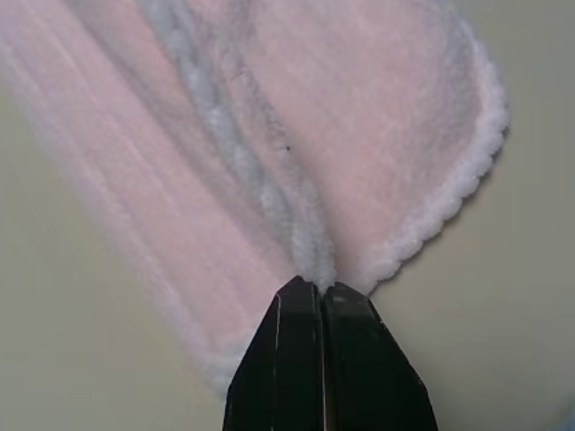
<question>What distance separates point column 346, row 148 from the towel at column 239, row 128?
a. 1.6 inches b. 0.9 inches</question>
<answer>a.</answer>
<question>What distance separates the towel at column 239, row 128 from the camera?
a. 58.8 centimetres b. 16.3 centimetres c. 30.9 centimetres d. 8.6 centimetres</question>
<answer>b.</answer>
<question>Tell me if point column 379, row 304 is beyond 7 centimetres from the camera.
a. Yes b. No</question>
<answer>a.</answer>
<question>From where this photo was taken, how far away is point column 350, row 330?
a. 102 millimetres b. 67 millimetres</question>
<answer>a.</answer>
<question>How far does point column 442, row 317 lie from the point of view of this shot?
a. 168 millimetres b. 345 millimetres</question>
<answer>a.</answer>
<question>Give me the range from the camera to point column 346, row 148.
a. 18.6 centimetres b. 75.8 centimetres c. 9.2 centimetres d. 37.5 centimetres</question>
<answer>a.</answer>
